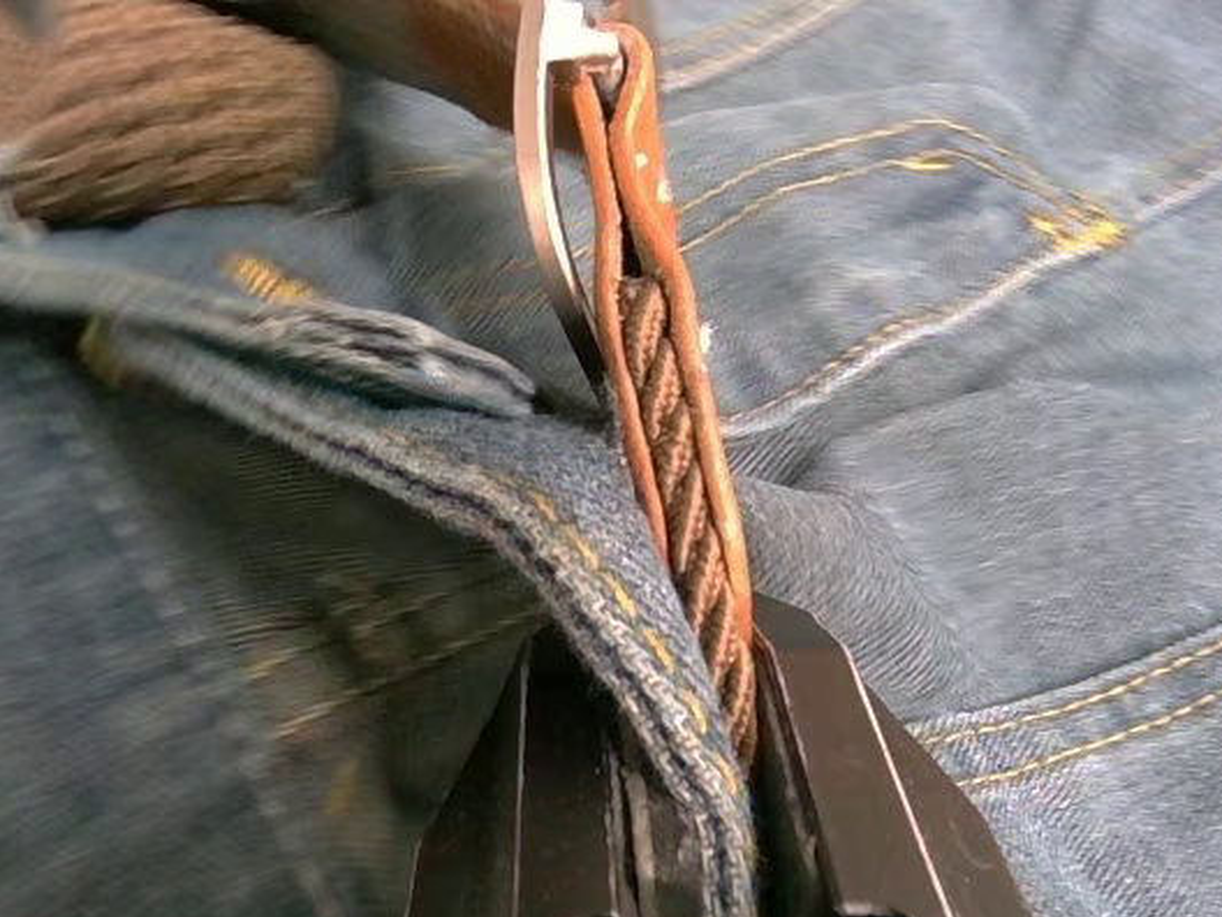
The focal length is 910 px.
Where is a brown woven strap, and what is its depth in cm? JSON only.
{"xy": [646, 299], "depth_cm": 7.3}
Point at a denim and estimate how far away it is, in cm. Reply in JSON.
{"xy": [1017, 253], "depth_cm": 14.4}
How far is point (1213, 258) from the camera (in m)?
0.156
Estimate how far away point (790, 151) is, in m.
0.149
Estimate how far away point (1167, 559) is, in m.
0.118
